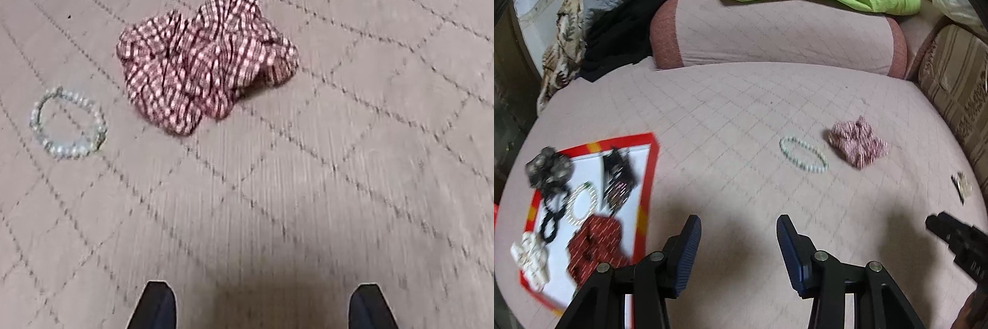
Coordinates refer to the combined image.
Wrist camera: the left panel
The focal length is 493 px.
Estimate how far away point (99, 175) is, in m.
0.249
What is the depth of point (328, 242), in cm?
18.9
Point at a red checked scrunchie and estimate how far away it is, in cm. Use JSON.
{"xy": [207, 60], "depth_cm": 23.2}
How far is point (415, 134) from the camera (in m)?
0.203
